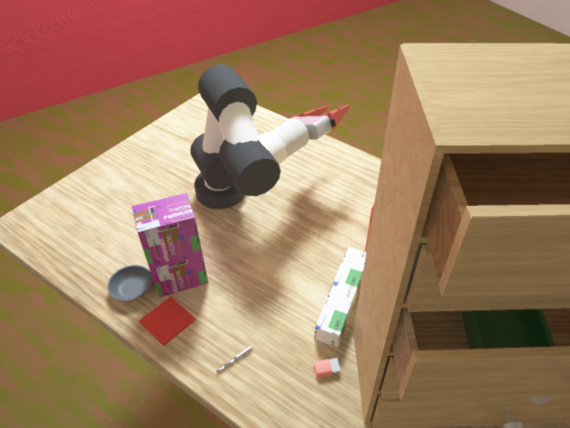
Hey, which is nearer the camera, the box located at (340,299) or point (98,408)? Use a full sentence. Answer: Of the two, the box located at (340,299) and point (98,408), the one nearest the camera is the box located at (340,299).
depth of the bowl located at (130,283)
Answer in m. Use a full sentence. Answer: In camera coordinates, the bowl located at (130,283) has a depth of 0.925 m.
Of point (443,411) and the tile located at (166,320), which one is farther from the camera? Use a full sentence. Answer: Between the tile located at (166,320) and point (443,411), the more distant from the lens is the tile located at (166,320).
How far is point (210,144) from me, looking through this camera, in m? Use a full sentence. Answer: Measured from the camera, point (210,144) is 0.975 m away.
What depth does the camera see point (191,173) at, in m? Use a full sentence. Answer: In camera coordinates, point (191,173) has a depth of 1.142 m.
